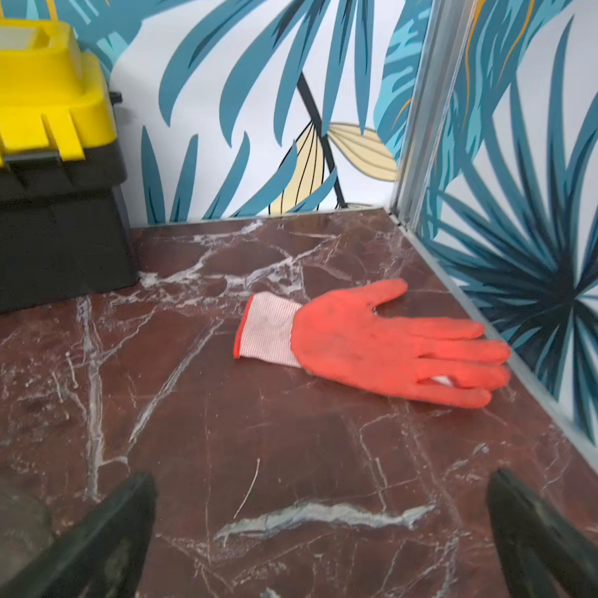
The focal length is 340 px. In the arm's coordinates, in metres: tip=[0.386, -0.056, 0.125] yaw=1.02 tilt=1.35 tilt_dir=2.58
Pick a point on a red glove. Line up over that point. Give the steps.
Red glove: pixel (377, 341)
Going straight down, the gripper lands: below the picture
Error right in the picture ≈ 0.056 m
Error up in the picture ≈ 0.160 m
Picture right, in the arm's axes = (cos(yaw), sin(yaw)) = (cos(1.02), sin(1.02)) = (0.523, 0.852)
Picture up, in the arm's axes = (-sin(yaw), cos(yaw)) = (-0.852, 0.523)
Move = error right · picture right + error up · picture up = 0.056 · (0.523, 0.852) + 0.160 · (-0.852, 0.523) = (-0.107, 0.131) m
New position = tip + move = (0.386, -0.056) + (-0.107, 0.131) = (0.279, 0.075) m
Length of the move = √((-0.107)² + 0.131²) = 0.169 m
Lined up before moving (within 0.02 m)? 0.169 ≥ 0.02, so no
